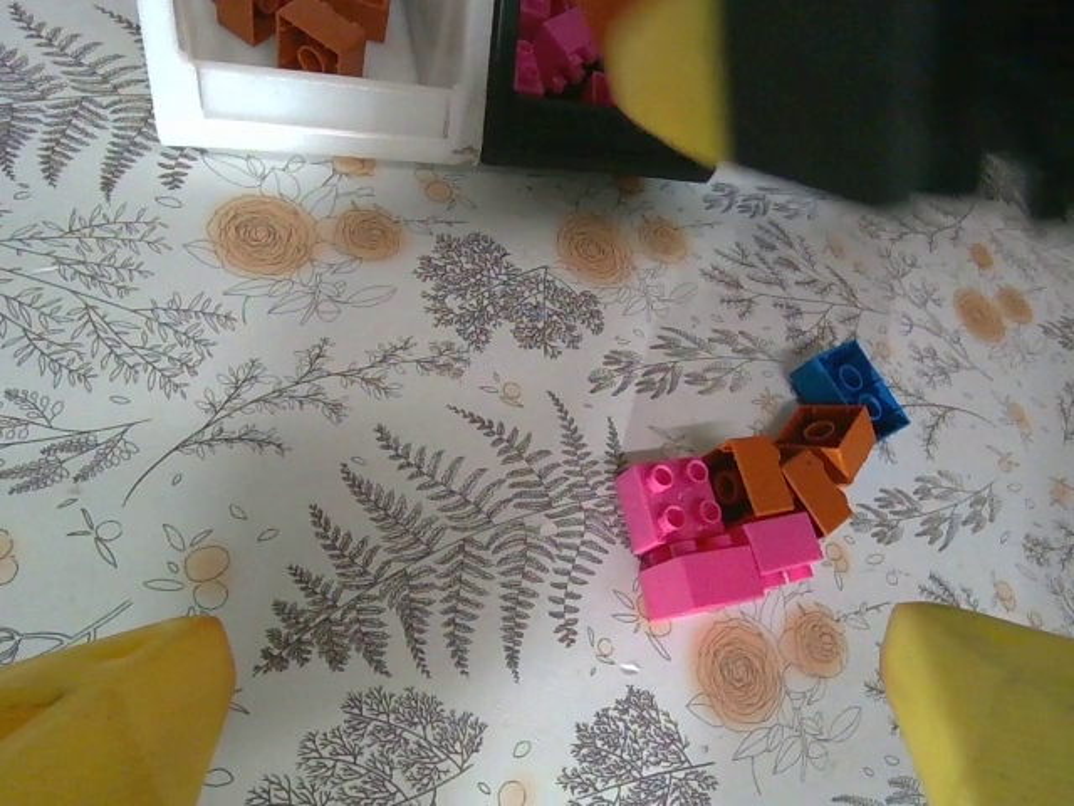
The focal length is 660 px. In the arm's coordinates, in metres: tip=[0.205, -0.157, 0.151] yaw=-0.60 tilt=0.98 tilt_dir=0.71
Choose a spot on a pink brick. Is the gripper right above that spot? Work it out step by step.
Pink brick: at (668, 504)
Spot straight below the gripper: (403, 701)
Gap right in the image ≈ 0.091 m
Gap up in the image ≈ 0.068 m
Image right, in the arm's axes = (cos(yaw), sin(yaw)) = (cos(-0.60), sin(-0.60)) = (0.825, -0.565)
Image up, in the arm's axes = (-sin(yaw), cos(yaw)) = (0.565, 0.825)
Move = gap right * image right + gap up * image up = 0.091 * (0.825, -0.565) + 0.068 * (0.565, 0.825) = (0.113, 0.005) m
Target = tip + move = (0.205, -0.157) + (0.113, 0.005) = (0.318, -0.152) m
Distance to move = sqrt(0.113^2 + 0.005^2) = 0.113 m
Lined up (within 0.02 m)? 0.113 >= 0.02, so no
